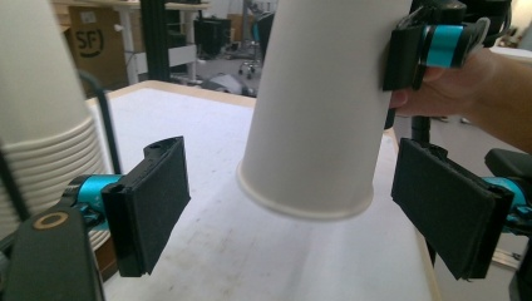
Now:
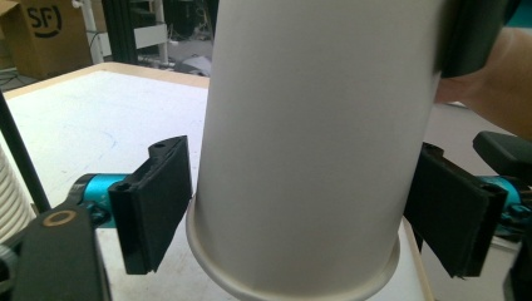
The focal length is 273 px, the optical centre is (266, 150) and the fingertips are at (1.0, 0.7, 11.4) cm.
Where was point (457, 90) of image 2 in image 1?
[452, 106]
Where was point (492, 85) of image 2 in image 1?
[484, 103]
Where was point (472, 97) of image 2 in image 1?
[467, 112]
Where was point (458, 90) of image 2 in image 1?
[453, 106]
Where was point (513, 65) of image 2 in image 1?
[501, 86]
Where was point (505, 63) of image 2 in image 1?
[492, 84]
